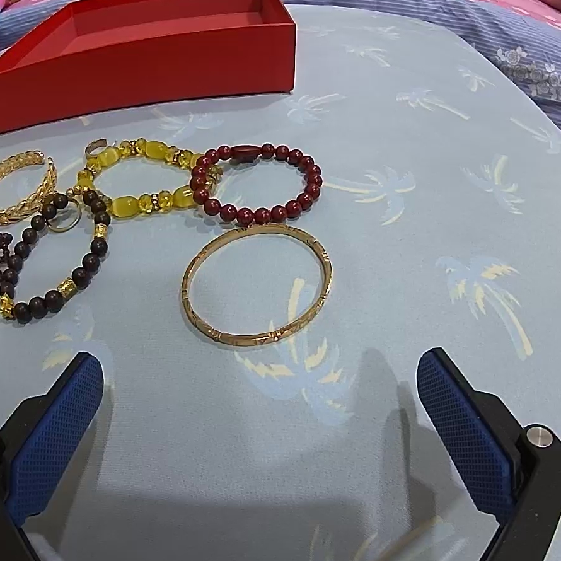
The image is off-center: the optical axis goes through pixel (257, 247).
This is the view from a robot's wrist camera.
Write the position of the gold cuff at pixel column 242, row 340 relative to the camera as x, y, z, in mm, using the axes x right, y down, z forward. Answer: (-6, 34, 139)
